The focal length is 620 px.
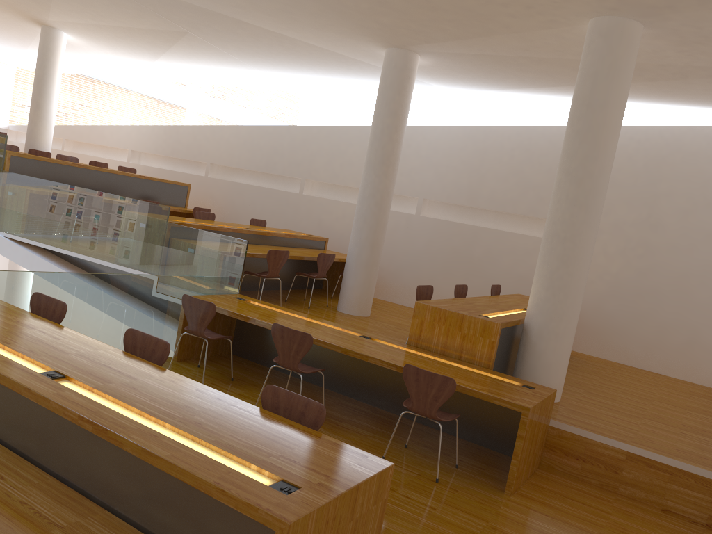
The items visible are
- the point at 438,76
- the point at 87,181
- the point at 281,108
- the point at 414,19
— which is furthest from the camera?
the point at 281,108

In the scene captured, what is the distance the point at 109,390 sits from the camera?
2.88m

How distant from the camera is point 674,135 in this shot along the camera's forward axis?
7.55 metres

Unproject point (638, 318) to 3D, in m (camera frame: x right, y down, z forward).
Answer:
(3.54, 0.64, 7.71)

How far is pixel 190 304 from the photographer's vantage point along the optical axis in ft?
16.8

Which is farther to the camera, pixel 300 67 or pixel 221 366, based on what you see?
pixel 300 67

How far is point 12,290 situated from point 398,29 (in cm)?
456

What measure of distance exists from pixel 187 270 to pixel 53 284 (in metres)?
1.95

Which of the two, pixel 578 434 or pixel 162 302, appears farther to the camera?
pixel 162 302

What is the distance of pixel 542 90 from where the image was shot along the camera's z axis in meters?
7.85

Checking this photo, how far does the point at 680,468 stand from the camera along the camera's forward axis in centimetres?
421

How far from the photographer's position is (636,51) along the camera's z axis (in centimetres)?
497

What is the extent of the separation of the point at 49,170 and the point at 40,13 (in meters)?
3.58

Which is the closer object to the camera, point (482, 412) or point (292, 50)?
point (482, 412)

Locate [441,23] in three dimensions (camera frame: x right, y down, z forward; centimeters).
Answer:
(84, -240, 608)

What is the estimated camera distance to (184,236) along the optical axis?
6.54 meters

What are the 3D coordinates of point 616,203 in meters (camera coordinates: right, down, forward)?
(3.32, -0.81, 7.87)

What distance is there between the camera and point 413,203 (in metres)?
9.54

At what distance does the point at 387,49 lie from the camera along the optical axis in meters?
7.46

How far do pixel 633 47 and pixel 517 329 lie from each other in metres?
2.48

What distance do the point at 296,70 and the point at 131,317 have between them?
5831 millimetres

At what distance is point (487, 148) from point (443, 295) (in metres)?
2.19

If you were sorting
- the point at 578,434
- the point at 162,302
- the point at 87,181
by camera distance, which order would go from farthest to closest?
1. the point at 87,181
2. the point at 162,302
3. the point at 578,434
